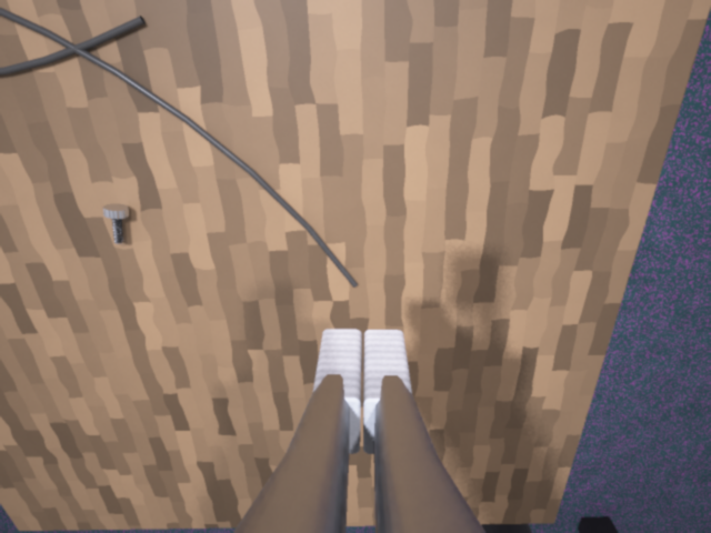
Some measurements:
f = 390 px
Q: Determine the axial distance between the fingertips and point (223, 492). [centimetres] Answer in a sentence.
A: Moving straight along its axis, the tool tip reaches the level of point (223, 492) after 16.0 cm.
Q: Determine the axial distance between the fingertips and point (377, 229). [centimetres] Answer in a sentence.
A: Moving straight along its axis, the tool tip reaches the level of point (377, 229) after 16.2 cm.
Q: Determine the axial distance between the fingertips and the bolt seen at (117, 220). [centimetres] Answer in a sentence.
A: Moving straight along its axis, the tool tip reaches the level of the bolt seen at (117, 220) after 15.0 cm.
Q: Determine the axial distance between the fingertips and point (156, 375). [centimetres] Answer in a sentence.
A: Moving straight along its axis, the tool tip reaches the level of point (156, 375) after 15.9 cm.
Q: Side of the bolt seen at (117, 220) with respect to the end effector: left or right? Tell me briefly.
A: The bolt seen at (117, 220) lies to the gripper's left.
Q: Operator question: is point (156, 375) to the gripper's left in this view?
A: Yes.
